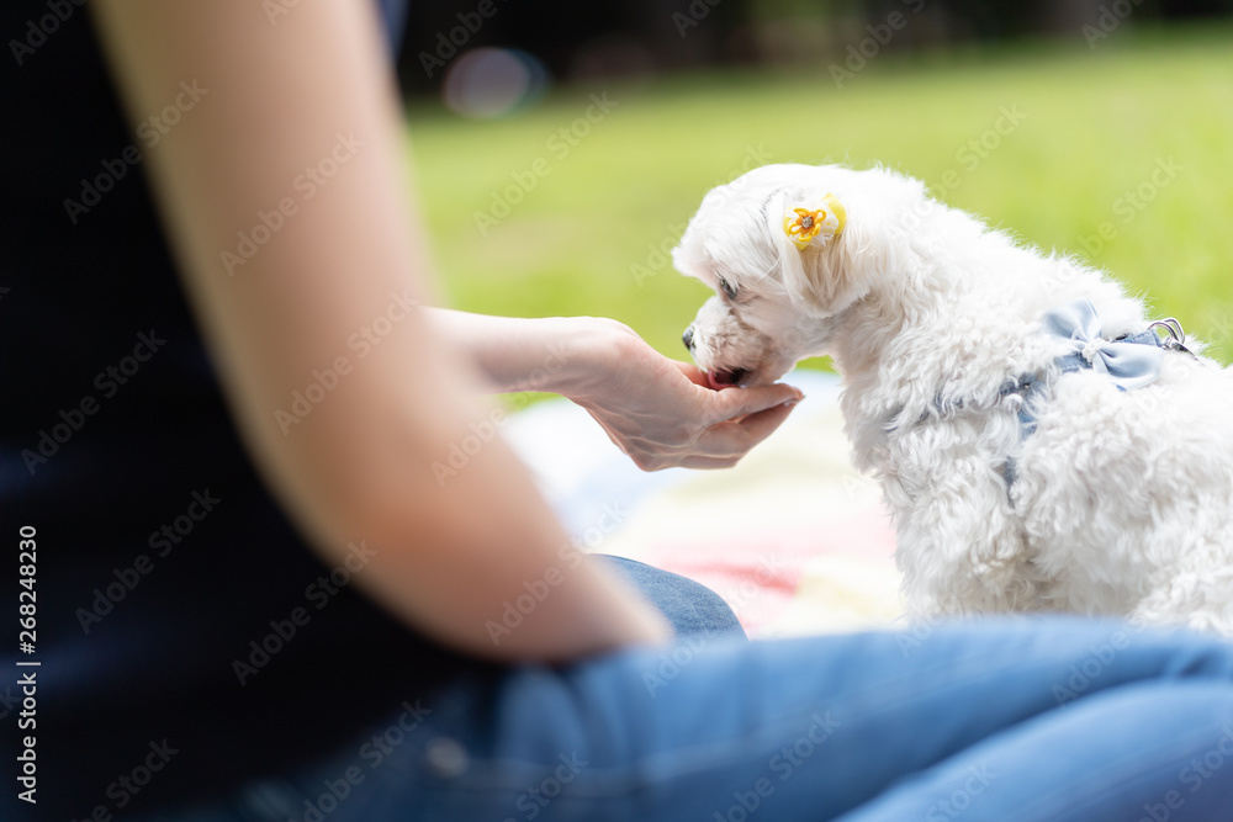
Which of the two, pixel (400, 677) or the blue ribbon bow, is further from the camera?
The blue ribbon bow
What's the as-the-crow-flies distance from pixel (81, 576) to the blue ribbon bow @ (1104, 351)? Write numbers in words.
Twenty-one inches
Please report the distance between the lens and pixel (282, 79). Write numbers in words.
Twenty-three inches
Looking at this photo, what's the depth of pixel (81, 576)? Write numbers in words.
Twenty-five inches
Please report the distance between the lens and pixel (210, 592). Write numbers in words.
Twenty-five inches
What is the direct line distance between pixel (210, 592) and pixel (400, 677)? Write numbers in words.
Three inches
